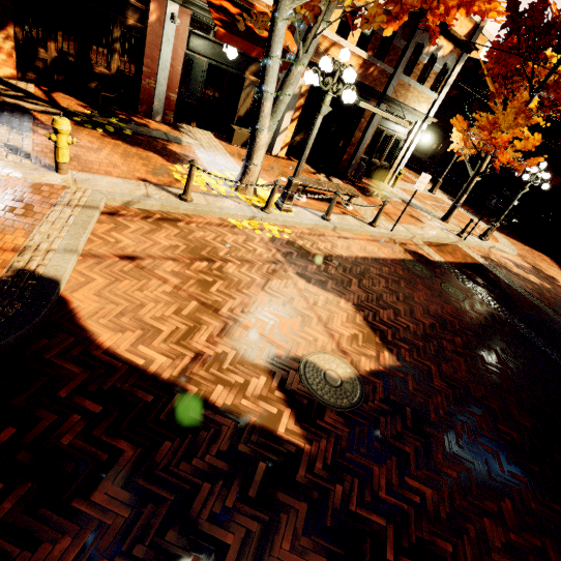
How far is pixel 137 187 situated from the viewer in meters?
6.86

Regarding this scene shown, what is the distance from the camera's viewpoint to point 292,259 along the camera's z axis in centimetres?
718

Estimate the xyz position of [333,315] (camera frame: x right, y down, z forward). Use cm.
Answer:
(99, 65, 605)

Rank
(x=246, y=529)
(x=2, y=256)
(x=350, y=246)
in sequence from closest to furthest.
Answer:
1. (x=246, y=529)
2. (x=2, y=256)
3. (x=350, y=246)

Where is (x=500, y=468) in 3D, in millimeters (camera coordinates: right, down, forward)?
(3126, 2674, 4502)

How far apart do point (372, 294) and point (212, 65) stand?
10.1 metres

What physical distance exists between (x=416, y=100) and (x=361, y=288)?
11.5 meters

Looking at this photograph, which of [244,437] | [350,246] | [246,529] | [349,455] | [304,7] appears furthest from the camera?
[350,246]

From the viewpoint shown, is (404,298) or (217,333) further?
(404,298)

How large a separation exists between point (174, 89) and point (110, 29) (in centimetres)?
204

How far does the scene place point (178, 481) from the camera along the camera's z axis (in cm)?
300

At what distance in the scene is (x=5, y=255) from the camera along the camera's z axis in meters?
4.26

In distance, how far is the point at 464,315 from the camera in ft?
26.7

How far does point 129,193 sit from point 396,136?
13181 mm

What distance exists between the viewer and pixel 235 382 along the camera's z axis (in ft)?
13.4

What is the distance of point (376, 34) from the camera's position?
12.0m

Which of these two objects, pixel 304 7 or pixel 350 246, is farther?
pixel 350 246

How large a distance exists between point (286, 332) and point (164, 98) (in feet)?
30.5

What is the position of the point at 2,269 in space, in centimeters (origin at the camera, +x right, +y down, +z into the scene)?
(-331, -12, 407)

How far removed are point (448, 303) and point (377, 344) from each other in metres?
3.66

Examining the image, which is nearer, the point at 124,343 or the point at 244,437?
the point at 244,437

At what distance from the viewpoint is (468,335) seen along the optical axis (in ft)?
24.1

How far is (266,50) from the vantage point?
6876mm
